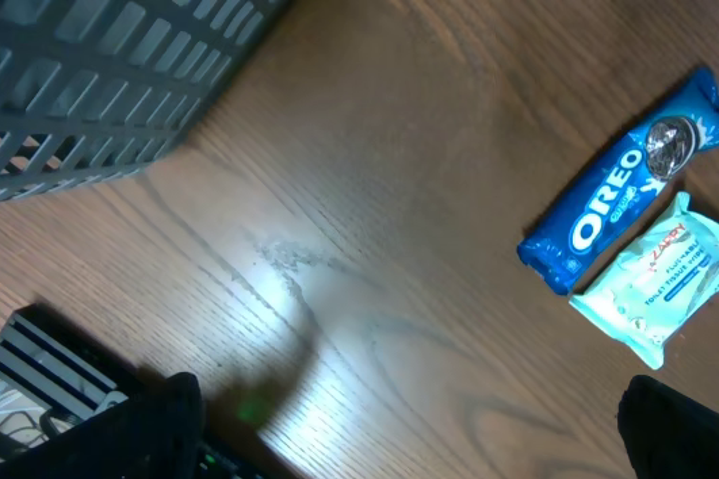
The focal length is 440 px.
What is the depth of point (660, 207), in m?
0.36
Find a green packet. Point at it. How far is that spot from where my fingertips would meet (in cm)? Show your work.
Where the fingertips would meet: at (403, 399), depth ~ 9.5 cm
Green packet: at (685, 259), depth ~ 34.6 cm
Ahead = object depth - fingertip depth = 34.6 - 9.5 = 25.1 cm
Right of the fingertips ~ 22.2 cm
Down from the fingertips ~ -2.2 cm
Distance = sqrt(ahead**2 + right**2 + down**2) = sqrt(25.1**2 + 22.2**2 + (-2.2)**2) = 33.6 cm
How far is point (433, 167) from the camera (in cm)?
35.8
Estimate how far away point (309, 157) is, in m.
0.36
